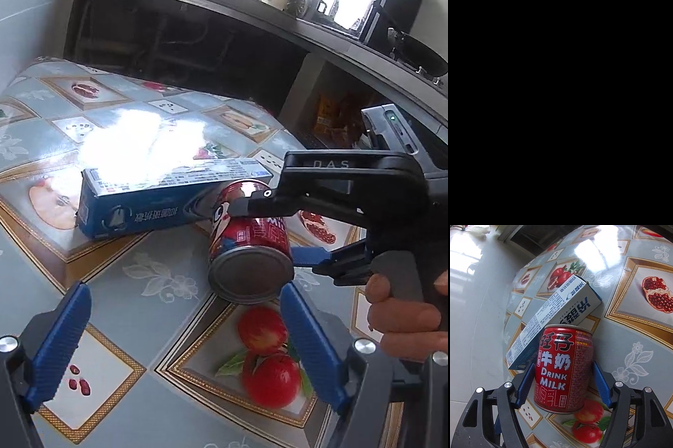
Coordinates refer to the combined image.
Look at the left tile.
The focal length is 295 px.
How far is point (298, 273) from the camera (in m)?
0.28
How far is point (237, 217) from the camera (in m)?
0.21
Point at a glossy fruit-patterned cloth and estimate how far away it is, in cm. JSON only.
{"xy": [14, 253], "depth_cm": 18.7}
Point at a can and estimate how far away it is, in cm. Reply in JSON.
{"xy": [249, 246], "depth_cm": 19.1}
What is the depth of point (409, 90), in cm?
59.6
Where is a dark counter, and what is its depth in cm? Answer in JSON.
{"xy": [324, 33], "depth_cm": 88.2}
